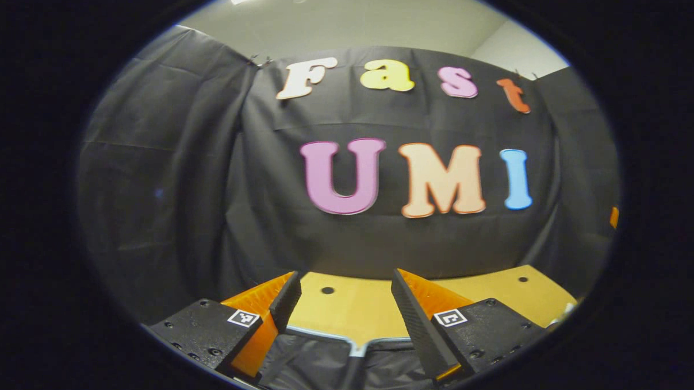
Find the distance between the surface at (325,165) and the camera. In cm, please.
The camera is 66.6 centimeters from the surface at (325,165).
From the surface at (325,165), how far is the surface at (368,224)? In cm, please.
It comes to 28.9 centimeters.
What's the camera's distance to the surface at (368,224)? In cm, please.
It's 65.2 centimeters away.
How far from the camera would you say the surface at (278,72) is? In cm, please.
That's 74.0 centimeters.
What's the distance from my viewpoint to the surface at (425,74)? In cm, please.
It's roughly 62.7 centimeters from the lens.
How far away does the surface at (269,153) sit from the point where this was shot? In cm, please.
Close to 70.5 centimeters.
